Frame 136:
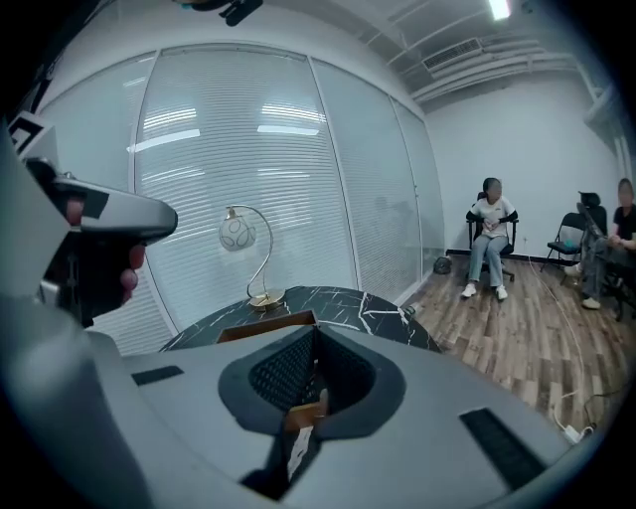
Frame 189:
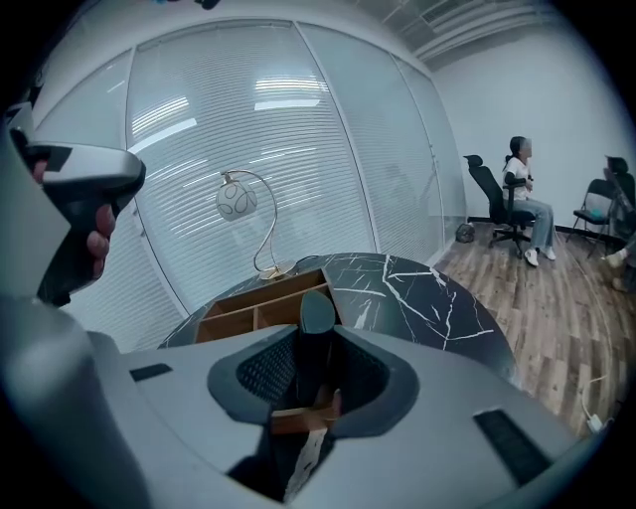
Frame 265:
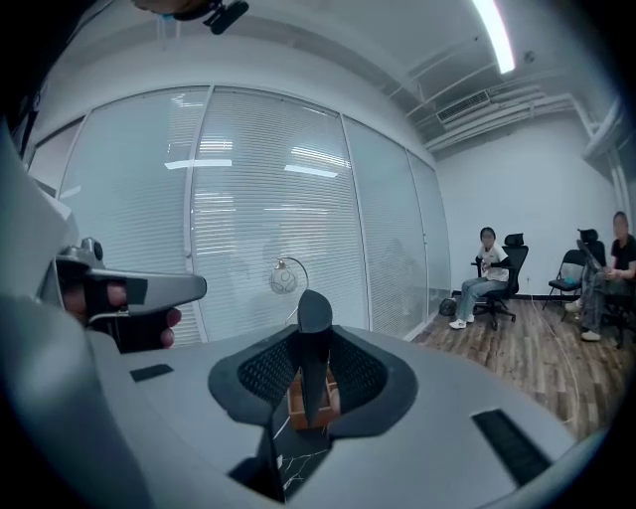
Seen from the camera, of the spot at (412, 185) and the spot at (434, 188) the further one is the spot at (434, 188).
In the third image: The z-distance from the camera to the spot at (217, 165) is 0.660 m.
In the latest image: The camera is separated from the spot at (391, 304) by 1.204 m.
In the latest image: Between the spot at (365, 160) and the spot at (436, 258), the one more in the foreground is the spot at (365, 160).
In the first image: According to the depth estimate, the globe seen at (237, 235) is 0.449 m from the camera.
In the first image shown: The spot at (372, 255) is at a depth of 1.059 m.
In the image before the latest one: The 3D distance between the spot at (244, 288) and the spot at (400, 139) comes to 1.365 m.
